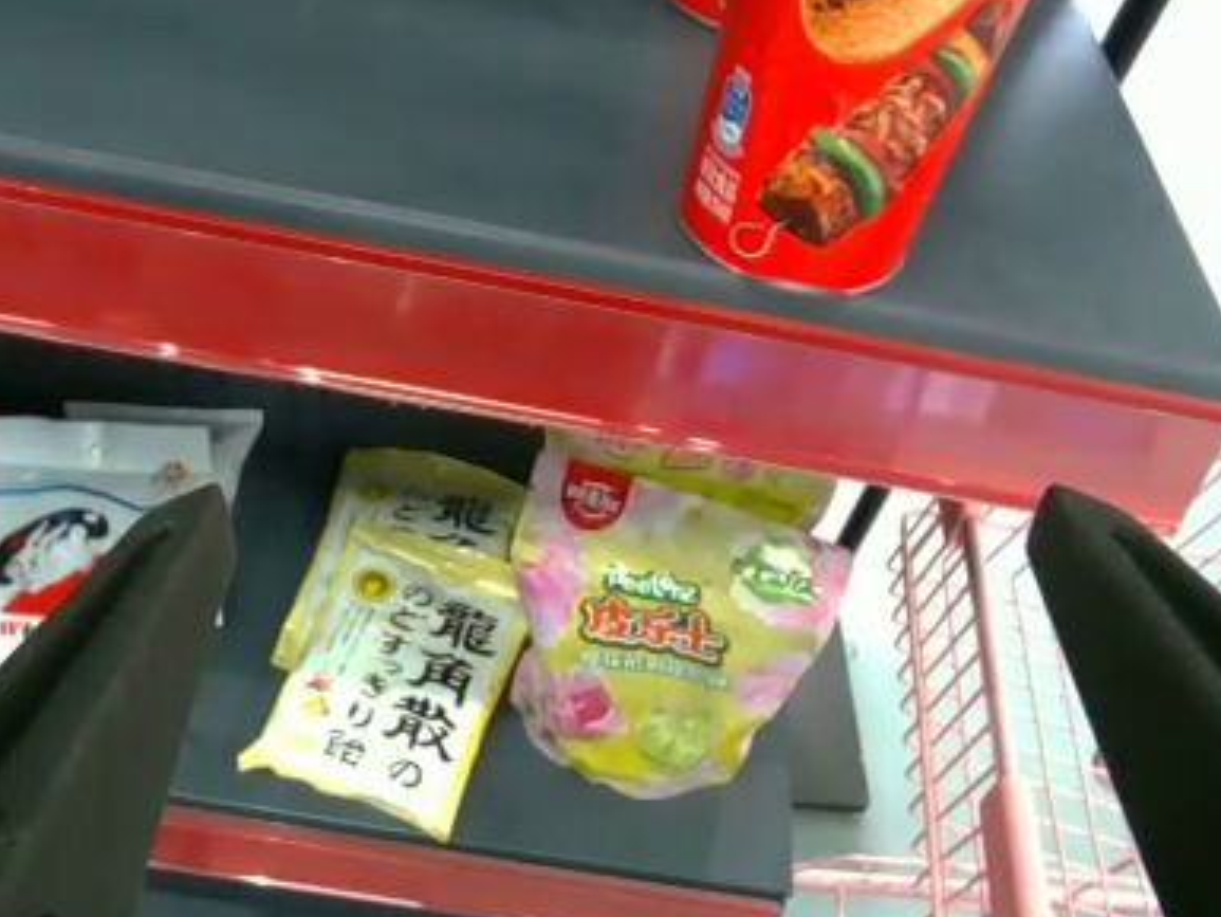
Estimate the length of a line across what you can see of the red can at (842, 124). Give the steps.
True size ≈ 6.0 cm
Edge pixels: (708, 98), (954, 146)
Apparent size = √((954 − 708)² + (146 − 98)²) = 251 px
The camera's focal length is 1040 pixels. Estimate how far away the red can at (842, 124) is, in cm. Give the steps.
Distance from the camera = focal length × true size ÷ apparent size = 1040 × 6.0 ÷ 251 = 24.9 cm
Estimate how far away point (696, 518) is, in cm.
53.5
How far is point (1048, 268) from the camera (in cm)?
29.8
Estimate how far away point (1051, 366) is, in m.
0.281
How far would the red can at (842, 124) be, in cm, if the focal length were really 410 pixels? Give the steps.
Distance from the camera = focal length × true size ÷ apparent size = 410 × 6.0 ÷ 251 = 9.8 cm
